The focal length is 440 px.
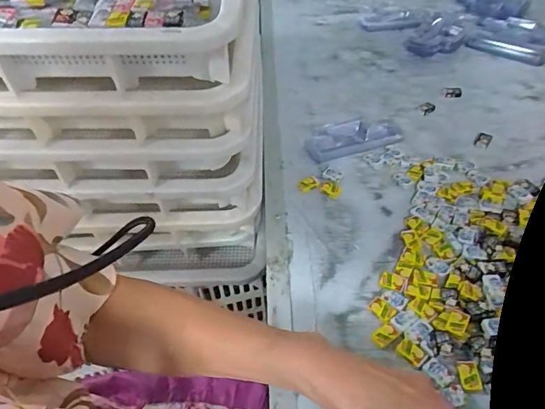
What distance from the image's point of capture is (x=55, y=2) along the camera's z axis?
44.3 centimetres

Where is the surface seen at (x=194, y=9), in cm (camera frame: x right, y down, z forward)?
(-7.9, -19.9, 45.2)

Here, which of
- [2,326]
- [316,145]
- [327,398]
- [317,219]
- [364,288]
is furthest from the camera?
[316,145]

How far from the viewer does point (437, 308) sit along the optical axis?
0.449m

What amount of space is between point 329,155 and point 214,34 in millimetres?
288

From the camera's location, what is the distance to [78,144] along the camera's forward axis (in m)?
0.467

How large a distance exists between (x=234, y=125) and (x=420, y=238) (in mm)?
251

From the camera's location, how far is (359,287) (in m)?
0.483

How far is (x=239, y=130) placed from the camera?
478 mm

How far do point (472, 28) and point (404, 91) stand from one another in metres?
0.233

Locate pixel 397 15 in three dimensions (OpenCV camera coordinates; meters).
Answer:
(0.254, -0.386, 0.902)

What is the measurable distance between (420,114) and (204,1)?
0.398m

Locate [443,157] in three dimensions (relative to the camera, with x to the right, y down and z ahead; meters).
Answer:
(0.234, -0.065, 0.607)

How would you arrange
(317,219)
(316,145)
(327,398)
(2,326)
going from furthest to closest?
1. (316,145)
2. (317,219)
3. (327,398)
4. (2,326)

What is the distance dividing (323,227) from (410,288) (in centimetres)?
12.9

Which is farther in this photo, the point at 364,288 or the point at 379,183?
the point at 379,183

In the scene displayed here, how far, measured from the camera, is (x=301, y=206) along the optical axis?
565 millimetres

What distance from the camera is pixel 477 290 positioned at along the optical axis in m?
0.458

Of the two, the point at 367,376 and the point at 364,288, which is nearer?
the point at 367,376

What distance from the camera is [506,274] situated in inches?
18.42

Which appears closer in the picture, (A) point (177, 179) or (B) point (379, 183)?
(A) point (177, 179)

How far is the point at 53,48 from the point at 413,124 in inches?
19.81

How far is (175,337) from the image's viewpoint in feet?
1.107
